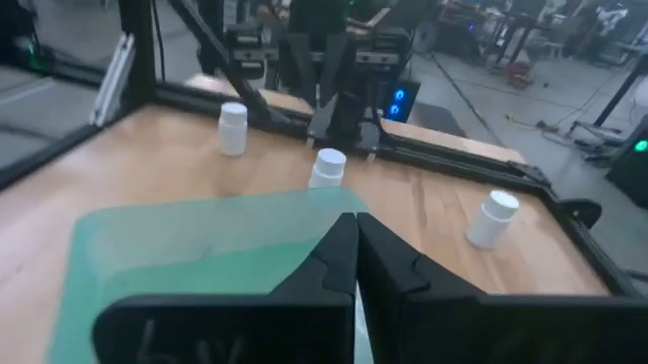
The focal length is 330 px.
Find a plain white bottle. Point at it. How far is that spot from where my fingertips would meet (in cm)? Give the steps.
Where the fingertips would meet: at (354, 239), depth ≈ 10.9 cm
Plain white bottle: at (233, 121), depth ≈ 46.4 cm
Forward = object depth - fingertip depth = 46.4 - 10.9 = 35.5 cm
Right of the fingertips ≈ -13.6 cm
Down from the fingertips ≈ -10.4 cm
Straight-line distance = √(forward² + right² + down²) = √(35.5² + (-13.6)² + (-10.4)²) = 39.4 cm
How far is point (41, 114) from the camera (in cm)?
189.9
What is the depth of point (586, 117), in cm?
376.5
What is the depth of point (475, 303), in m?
0.040
